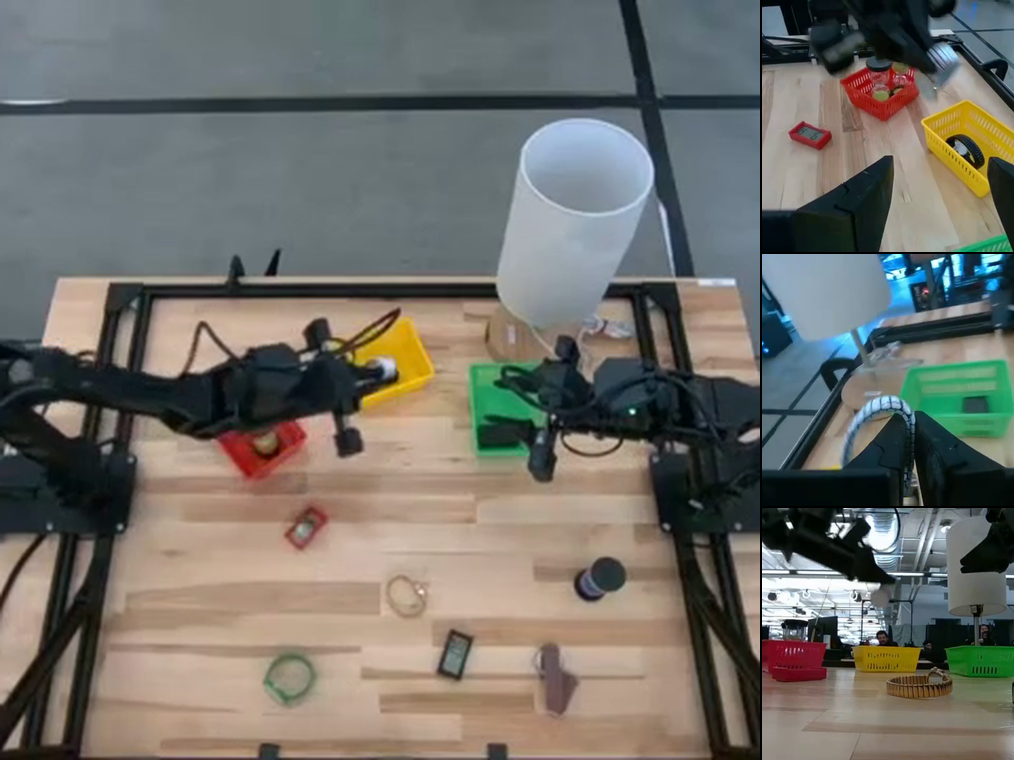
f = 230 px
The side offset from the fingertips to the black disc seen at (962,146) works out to 57 mm to the right.
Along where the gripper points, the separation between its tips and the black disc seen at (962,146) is 231 mm.
